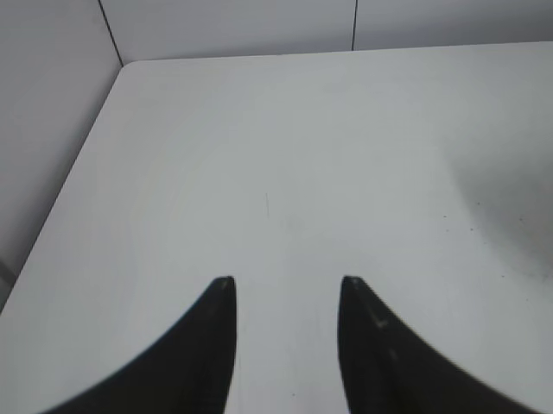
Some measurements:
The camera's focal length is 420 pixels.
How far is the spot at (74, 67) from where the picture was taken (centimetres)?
Measured from the camera, the spot at (74, 67) is 58.4 cm away.
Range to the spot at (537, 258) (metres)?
The estimated depth of the spot at (537, 258) from the camera is 0.409 m.
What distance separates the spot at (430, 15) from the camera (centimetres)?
The z-distance from the camera to the spot at (430, 15) is 69.2 cm.
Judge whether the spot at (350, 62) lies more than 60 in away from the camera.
No
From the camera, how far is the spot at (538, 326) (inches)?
Along the camera's viewing axis, the spot at (538, 326) is 14.3 in out.
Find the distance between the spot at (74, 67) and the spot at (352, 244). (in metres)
The distance separating the spot at (74, 67) and the spot at (352, 244) is roughly 0.444 m.
